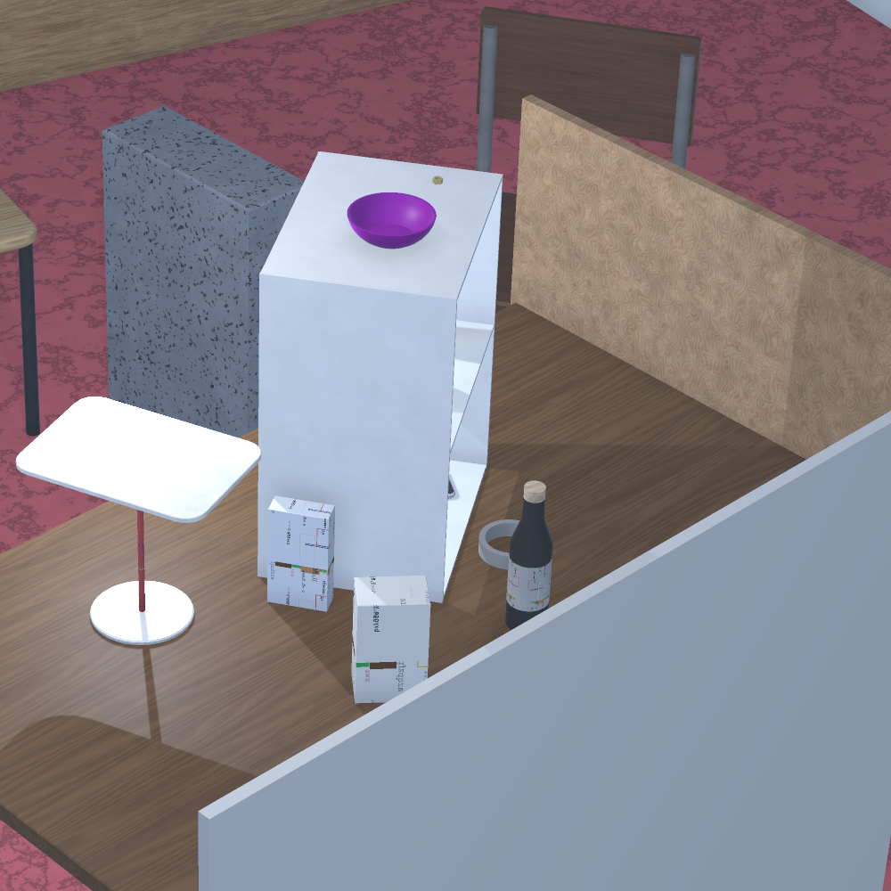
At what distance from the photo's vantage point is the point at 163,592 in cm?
444.0

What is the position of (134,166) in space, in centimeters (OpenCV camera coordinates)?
(-57.1, -51.4, 575.4)

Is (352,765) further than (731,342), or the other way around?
(731,342)

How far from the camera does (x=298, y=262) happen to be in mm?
4246

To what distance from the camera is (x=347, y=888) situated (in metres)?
3.945

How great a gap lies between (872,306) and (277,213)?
4.599ft

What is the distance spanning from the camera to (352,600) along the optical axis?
4455 millimetres

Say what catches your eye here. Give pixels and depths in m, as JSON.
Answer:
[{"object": "box", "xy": [389, 636], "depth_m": 4.200}]

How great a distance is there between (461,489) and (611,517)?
0.230 m

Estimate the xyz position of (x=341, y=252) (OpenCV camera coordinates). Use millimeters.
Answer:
(-142, -263, 4273)

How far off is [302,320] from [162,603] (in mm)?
476

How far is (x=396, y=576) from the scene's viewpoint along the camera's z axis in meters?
4.446

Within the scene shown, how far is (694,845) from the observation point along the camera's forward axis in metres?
4.555

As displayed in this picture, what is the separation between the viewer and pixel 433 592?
445.0cm

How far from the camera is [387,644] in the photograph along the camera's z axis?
165.61 inches

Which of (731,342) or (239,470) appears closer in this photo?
(239,470)

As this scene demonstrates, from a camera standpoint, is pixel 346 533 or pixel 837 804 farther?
pixel 837 804

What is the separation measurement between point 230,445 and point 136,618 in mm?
296
